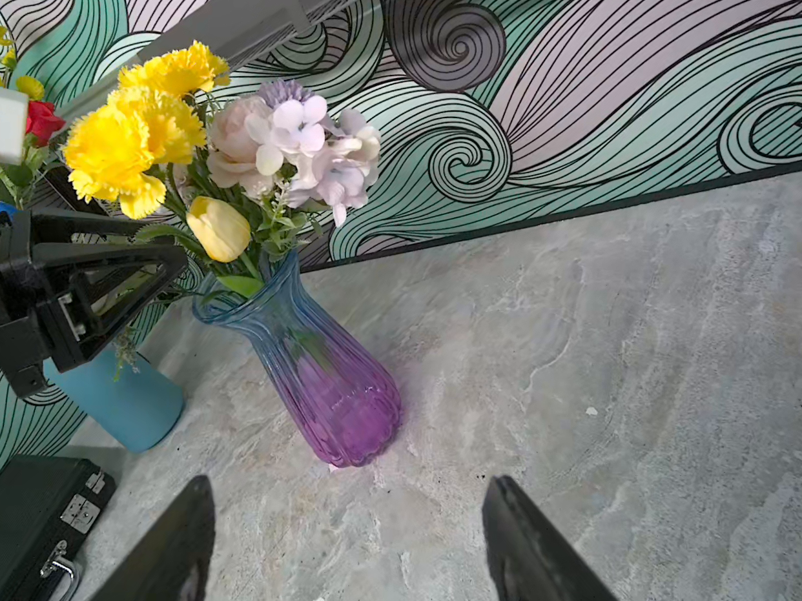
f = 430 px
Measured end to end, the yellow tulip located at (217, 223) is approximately 4.2 centimetres.
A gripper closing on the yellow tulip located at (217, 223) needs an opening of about 2.9 centimetres.
